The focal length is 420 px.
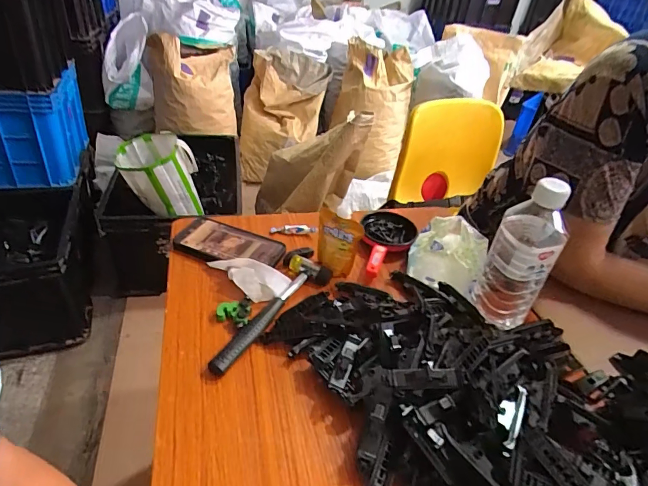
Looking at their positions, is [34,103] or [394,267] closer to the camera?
[394,267]

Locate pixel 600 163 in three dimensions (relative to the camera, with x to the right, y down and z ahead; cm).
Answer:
(34.7, -10.1, 54.3)

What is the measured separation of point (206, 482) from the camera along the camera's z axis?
37.2 centimetres

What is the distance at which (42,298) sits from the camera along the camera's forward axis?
1144mm

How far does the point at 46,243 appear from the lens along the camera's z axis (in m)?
1.35

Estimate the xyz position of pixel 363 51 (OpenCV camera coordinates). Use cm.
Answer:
(17.5, -87.4, 190.9)

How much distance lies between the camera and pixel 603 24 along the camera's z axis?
1.30 meters

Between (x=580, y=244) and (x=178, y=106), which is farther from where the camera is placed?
(x=178, y=106)

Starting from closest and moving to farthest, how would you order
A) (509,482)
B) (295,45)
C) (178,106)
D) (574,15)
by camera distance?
(509,482) → (574,15) → (178,106) → (295,45)

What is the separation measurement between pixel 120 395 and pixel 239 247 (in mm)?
776

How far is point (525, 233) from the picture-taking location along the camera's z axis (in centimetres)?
50.6

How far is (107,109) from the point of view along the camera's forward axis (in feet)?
6.88

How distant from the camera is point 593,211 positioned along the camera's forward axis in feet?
1.88

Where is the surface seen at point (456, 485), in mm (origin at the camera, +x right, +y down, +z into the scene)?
(115, 214, 373)

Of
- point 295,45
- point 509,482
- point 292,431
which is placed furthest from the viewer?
point 295,45

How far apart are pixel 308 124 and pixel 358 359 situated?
178.3 cm

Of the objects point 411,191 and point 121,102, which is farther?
point 121,102

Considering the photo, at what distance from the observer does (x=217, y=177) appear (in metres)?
1.65

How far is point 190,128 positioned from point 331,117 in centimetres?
83.2

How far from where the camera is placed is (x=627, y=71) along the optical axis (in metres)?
0.50

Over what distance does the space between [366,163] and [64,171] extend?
51.66 inches

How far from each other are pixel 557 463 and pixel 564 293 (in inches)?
13.02

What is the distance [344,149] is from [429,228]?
667 millimetres
